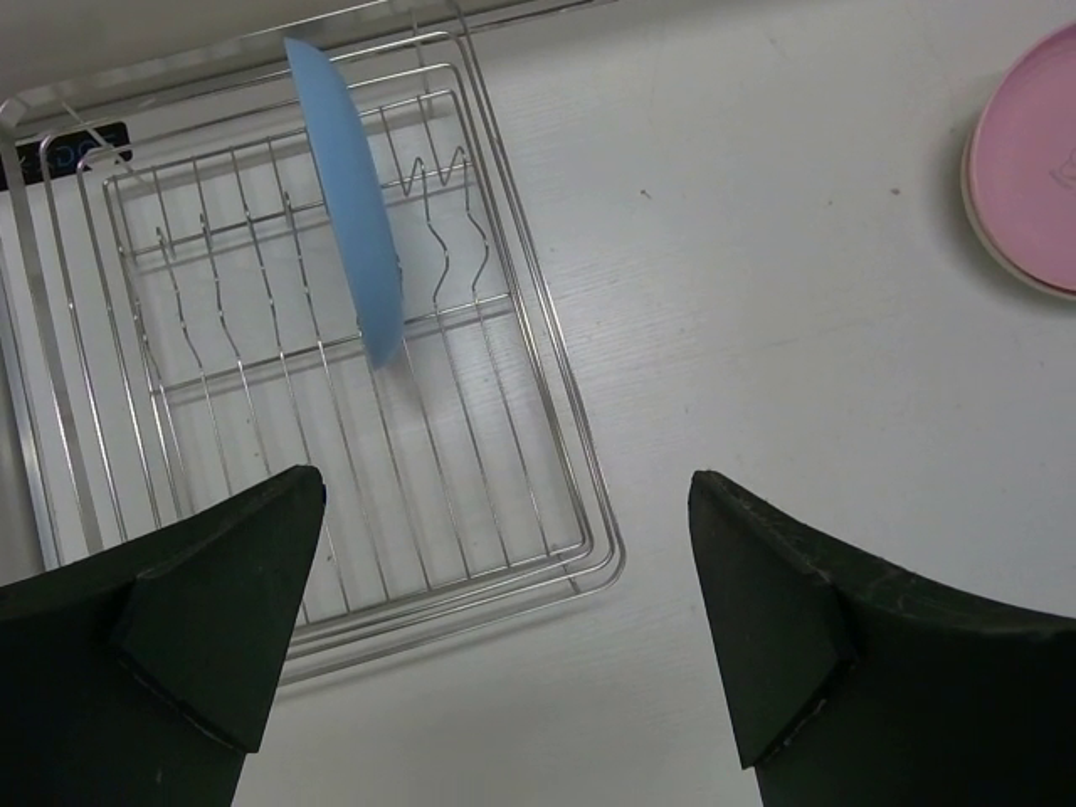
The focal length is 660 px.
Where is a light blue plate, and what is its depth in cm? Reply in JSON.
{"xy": [333, 126], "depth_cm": 32.1}
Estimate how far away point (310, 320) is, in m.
0.514
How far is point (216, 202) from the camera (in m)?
0.523
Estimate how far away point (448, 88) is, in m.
0.537
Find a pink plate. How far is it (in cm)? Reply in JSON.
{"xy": [1021, 155], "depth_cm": 53.5}
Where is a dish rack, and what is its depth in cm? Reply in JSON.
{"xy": [185, 340], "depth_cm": 51.1}
